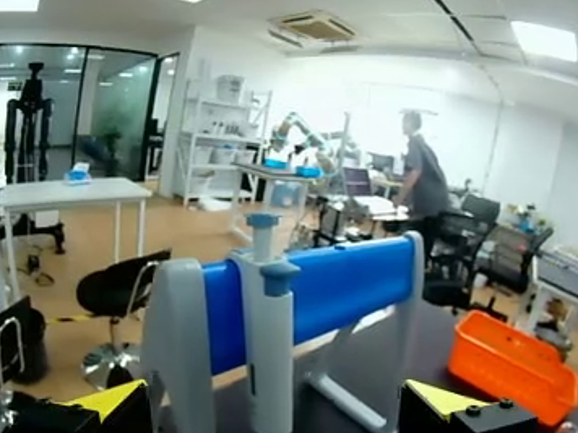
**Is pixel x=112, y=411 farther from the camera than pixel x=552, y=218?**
Nope.

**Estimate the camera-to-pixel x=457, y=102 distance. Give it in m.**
4.929

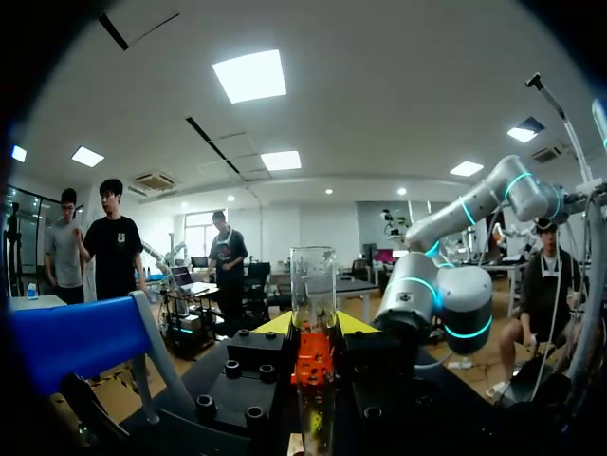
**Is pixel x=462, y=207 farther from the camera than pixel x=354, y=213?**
Nope.

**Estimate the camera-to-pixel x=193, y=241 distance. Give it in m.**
5.270

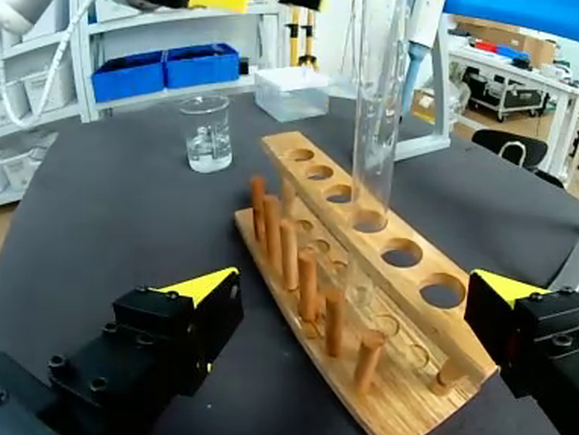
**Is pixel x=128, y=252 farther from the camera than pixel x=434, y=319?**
Yep.

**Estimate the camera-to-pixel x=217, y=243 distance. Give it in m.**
0.293

